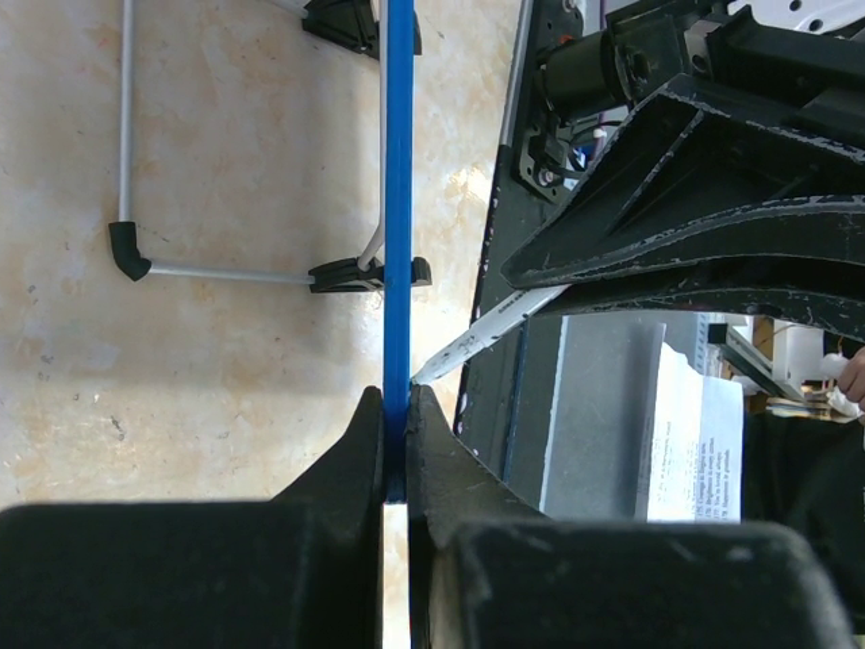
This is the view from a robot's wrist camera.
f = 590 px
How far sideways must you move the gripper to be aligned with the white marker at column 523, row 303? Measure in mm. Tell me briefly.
Should be 43 millimeters right.
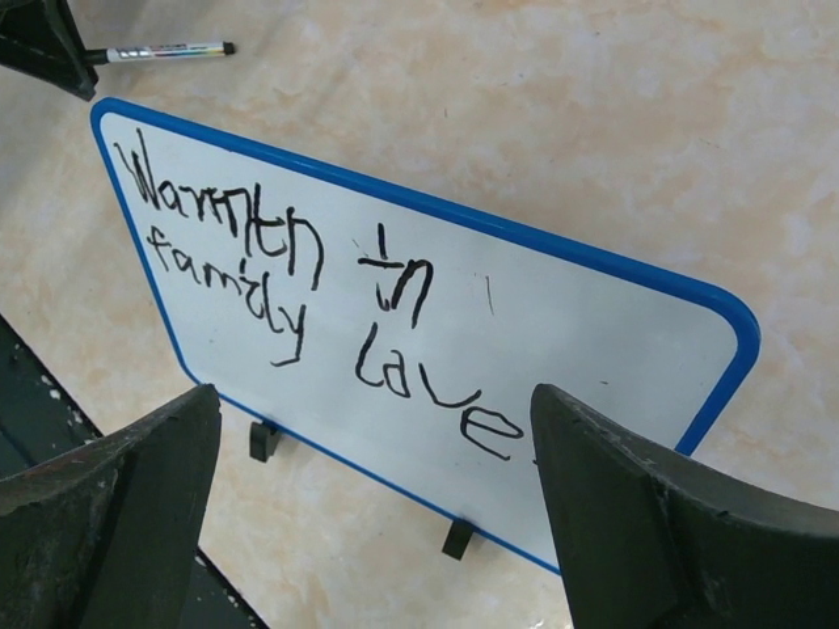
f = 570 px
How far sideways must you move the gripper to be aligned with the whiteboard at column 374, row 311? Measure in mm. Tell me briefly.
Should be 4 millimeters left.
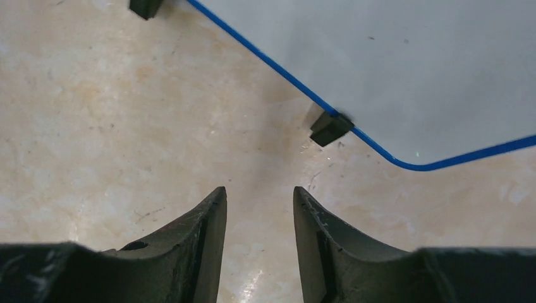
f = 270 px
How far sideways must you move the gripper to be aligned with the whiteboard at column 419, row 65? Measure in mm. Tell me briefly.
Should be 113 millimeters right.
